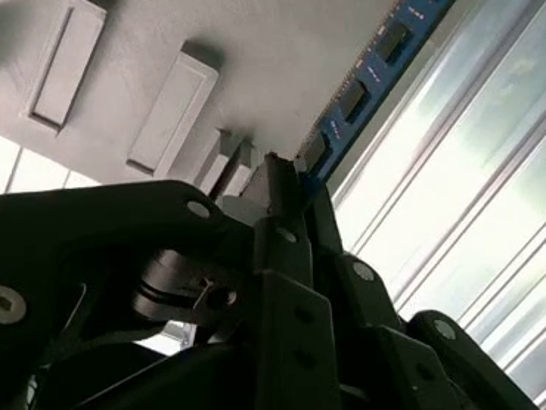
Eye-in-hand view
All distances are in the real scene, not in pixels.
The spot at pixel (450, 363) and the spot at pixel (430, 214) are 17 cm apart.
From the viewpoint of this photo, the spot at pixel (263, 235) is 12 cm away.
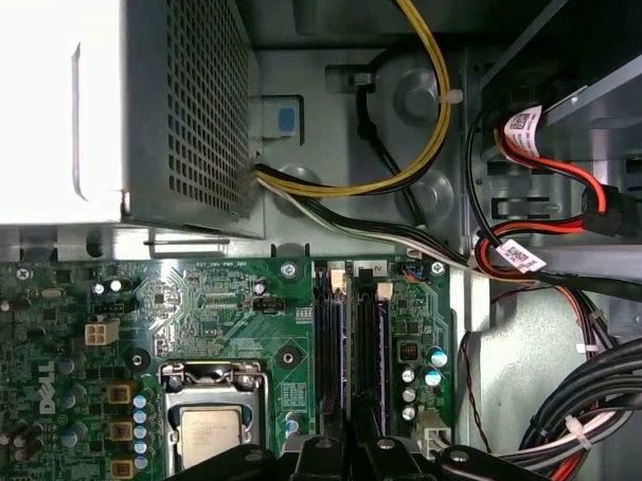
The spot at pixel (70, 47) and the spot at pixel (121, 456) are 20 cm apart.
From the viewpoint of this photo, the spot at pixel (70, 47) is 7 cm away.
